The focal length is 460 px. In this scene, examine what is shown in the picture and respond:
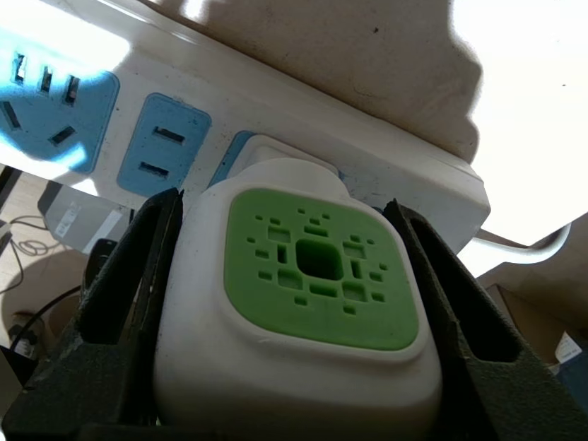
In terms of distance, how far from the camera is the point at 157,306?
81 mm

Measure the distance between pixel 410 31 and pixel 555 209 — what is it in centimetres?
9.4

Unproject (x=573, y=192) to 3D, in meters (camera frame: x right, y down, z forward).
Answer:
(0.101, -0.010, 0.177)

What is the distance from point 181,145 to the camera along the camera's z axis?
0.125 meters

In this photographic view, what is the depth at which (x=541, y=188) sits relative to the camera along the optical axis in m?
0.175

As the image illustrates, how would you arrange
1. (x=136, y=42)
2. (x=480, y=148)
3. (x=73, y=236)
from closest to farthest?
(x=136, y=42) → (x=480, y=148) → (x=73, y=236)

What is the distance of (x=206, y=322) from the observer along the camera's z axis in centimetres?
6.9

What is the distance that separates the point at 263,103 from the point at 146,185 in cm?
4.3

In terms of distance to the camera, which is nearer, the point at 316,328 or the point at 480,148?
the point at 316,328

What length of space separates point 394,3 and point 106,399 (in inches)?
4.82

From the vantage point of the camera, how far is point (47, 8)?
0.330 ft

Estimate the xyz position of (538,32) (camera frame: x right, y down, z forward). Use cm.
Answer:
(6.9, -5.4, 13.8)

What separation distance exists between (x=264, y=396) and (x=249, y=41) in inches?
4.10

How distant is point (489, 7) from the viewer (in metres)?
0.133

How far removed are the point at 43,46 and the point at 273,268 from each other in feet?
0.264

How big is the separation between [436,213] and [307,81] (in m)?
0.056

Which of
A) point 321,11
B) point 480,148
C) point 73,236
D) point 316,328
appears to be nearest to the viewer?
point 316,328

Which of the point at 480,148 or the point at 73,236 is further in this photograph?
the point at 73,236

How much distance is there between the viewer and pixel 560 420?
7.0cm

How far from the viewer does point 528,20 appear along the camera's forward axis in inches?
5.35

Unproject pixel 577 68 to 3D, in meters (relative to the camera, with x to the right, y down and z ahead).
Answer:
(0.084, -0.046, 0.146)

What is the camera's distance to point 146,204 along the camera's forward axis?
10.4 centimetres

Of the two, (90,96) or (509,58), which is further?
(509,58)
